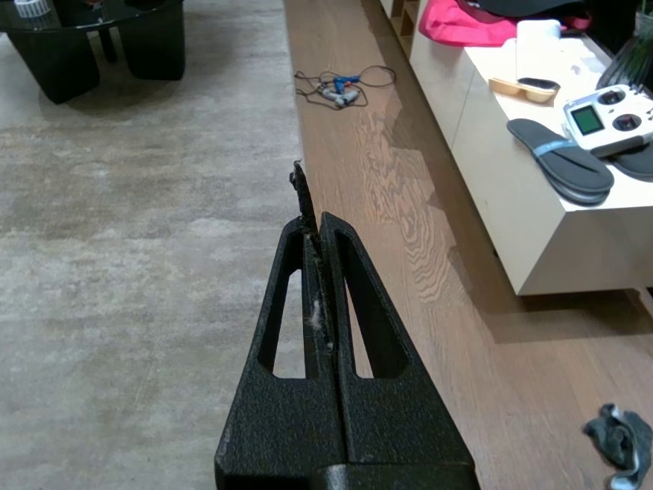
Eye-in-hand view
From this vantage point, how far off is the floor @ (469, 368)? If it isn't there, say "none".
The estimated depth of the floor @ (469, 368) from the camera is 3.9 feet.
